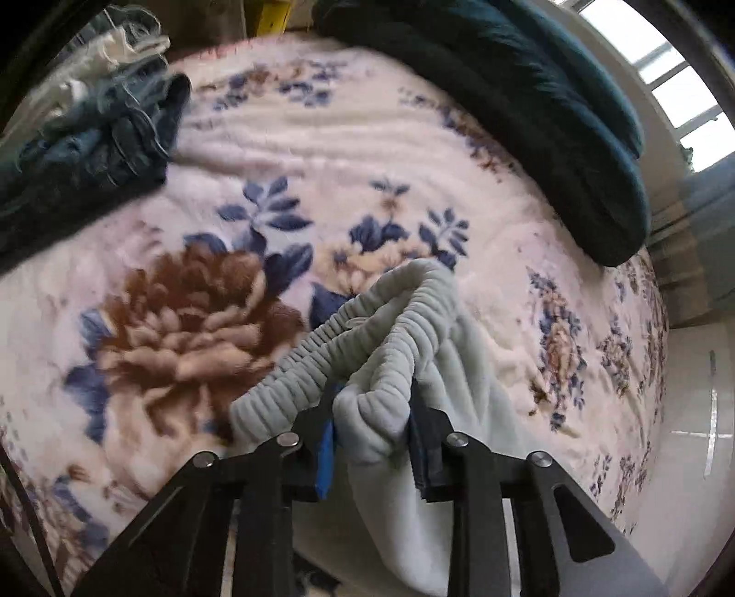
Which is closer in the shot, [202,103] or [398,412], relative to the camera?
[398,412]

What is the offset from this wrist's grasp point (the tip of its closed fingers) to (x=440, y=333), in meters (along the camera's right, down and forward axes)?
(0.035, -0.024, 0.003)

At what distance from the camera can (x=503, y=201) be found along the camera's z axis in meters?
0.349

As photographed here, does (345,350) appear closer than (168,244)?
Yes

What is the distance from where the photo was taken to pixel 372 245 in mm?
246

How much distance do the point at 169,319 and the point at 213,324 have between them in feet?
0.125

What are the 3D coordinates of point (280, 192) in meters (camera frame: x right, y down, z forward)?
(-0.079, -0.106, 0.225)

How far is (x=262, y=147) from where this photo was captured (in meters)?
0.228

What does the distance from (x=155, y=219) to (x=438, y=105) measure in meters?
0.429

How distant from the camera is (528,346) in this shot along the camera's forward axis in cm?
30.7

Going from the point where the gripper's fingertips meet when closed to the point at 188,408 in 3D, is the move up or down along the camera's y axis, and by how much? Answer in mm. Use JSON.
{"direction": "down", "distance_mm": 35}

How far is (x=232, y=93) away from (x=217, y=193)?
0.161 metres

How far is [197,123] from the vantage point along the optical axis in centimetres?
20.7

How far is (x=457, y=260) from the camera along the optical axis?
0.934 feet

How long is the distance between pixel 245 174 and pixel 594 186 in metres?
0.559

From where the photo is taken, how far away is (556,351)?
33.5 centimetres

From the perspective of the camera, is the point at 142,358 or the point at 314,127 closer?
the point at 142,358

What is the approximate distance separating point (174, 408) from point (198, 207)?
165mm

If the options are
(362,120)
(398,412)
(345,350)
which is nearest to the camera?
(398,412)

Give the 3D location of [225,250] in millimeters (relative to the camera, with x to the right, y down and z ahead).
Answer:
(-114, -49, 199)

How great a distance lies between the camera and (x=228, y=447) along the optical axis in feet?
0.558

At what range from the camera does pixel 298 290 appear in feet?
0.700

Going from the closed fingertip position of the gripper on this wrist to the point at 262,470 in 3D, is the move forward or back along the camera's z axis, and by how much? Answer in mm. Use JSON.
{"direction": "back", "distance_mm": 65}

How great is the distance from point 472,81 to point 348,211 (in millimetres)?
385

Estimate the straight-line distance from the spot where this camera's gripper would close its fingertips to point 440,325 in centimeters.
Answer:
4.4

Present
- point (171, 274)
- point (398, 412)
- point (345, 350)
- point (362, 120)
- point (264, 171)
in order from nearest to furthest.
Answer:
point (398, 412)
point (345, 350)
point (171, 274)
point (264, 171)
point (362, 120)

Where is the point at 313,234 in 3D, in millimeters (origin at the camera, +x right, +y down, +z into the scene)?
(-47, -65, 228)
